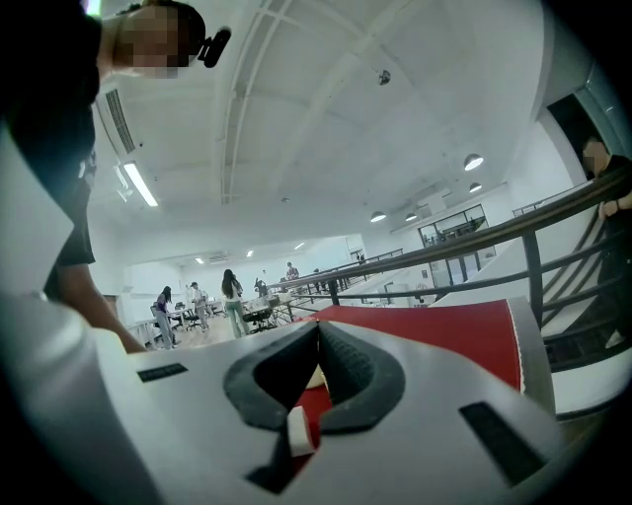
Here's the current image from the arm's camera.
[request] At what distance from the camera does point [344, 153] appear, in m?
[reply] about 3.511 m
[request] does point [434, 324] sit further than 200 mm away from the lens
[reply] yep
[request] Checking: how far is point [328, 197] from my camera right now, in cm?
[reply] about 520.8 cm
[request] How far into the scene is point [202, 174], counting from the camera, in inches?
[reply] about 105.4 in
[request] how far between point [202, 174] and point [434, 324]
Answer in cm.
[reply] about 427.5 cm
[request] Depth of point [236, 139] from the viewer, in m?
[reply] about 2.068 m
